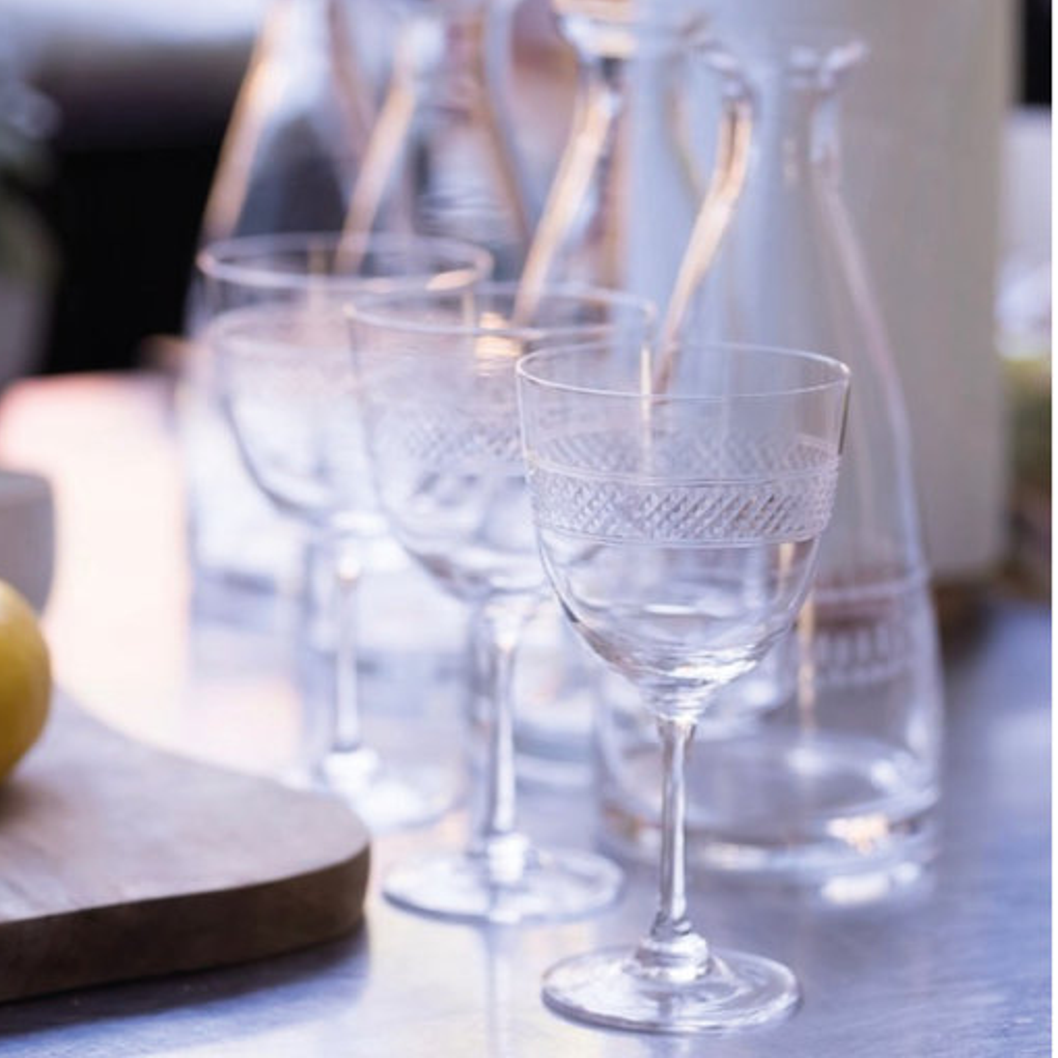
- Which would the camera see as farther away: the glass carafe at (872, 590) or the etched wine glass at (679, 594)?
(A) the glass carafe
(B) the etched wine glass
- A
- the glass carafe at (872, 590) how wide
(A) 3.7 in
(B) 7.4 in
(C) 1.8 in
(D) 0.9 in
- A
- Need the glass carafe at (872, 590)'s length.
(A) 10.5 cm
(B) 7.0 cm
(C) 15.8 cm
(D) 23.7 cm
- D
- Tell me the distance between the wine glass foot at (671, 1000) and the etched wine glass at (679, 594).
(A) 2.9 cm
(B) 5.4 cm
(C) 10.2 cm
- C
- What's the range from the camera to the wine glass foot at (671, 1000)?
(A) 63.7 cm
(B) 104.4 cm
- B
